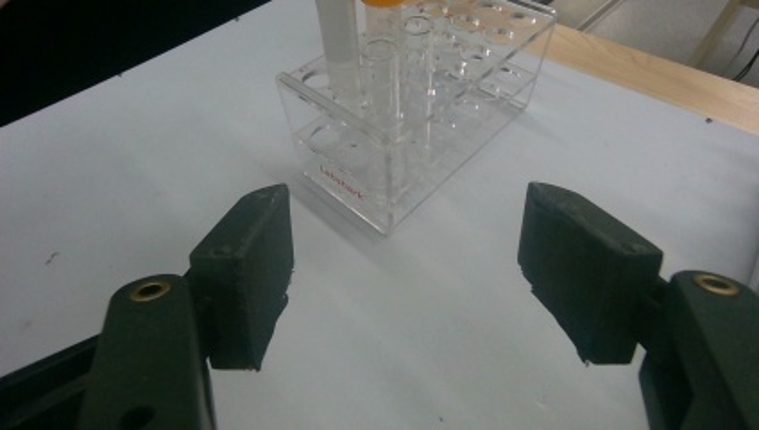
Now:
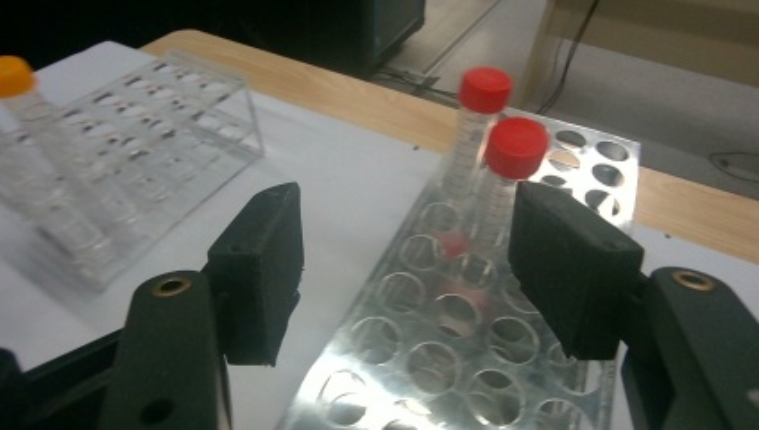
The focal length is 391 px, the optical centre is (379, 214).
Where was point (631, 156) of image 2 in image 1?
out of view
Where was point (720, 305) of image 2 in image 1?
on the gripper
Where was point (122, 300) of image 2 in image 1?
[410, 247]
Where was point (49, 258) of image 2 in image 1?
[324, 192]
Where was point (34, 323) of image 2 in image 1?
[327, 257]
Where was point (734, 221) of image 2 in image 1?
out of view
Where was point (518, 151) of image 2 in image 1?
out of view
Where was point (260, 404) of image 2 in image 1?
[599, 394]
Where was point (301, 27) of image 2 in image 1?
out of view
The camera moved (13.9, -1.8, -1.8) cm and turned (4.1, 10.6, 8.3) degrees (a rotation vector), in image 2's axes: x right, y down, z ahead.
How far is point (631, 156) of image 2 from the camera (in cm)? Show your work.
In image 1: out of view, so can't triangulate
Depth: about 22.3 cm
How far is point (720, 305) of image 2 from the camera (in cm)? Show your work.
In image 1: it moves with the camera, so can't triangulate
Depth: about 6.2 cm
